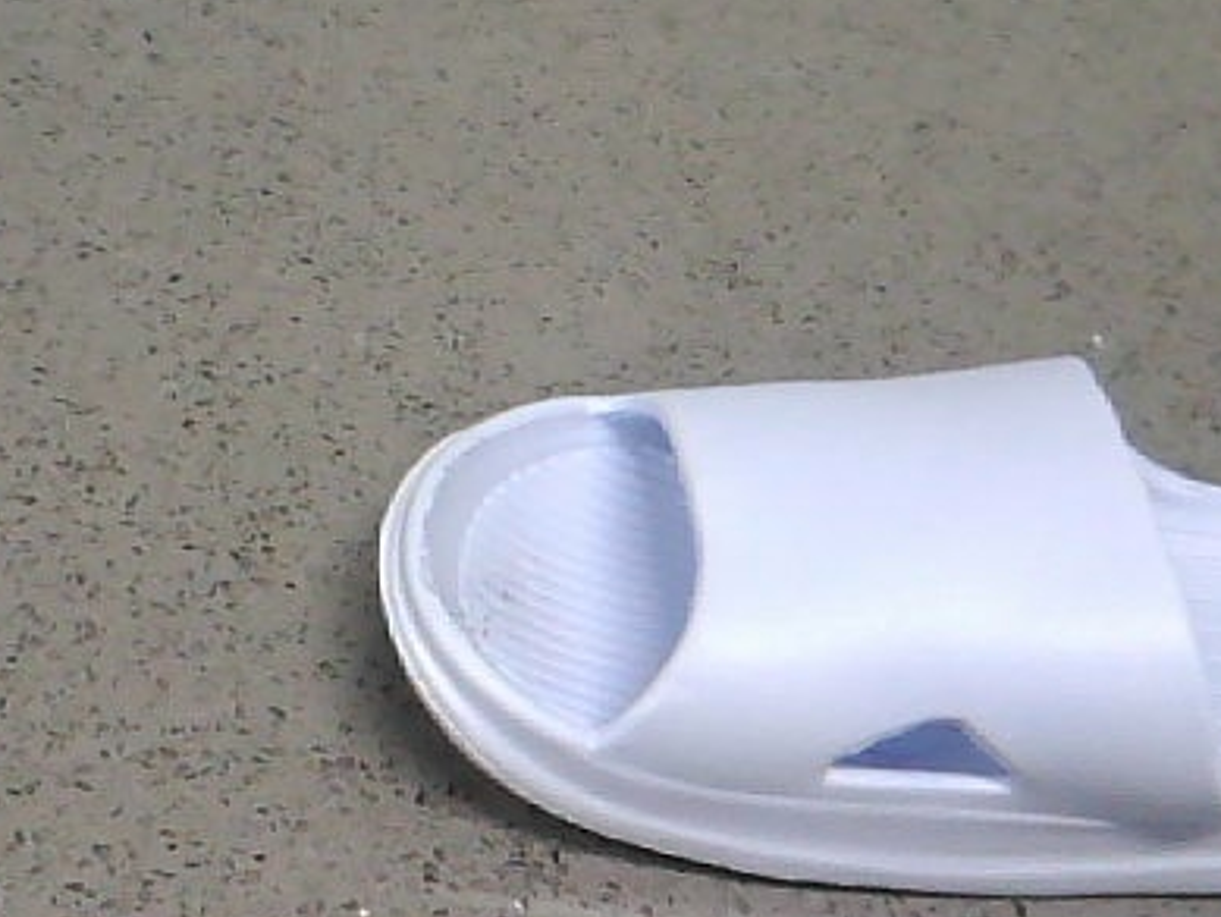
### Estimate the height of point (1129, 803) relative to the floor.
Approximately 0.032 m.

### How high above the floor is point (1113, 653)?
Approximately 0.053 m.

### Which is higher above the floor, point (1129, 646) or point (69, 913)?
Point (1129, 646).

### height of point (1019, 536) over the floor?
Approximately 0.054 m.

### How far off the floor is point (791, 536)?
Approximately 0.046 m.

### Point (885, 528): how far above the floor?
Approximately 0.050 m.

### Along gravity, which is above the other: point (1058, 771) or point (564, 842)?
Point (1058, 771).

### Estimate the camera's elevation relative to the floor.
Approximately 0.220 m.

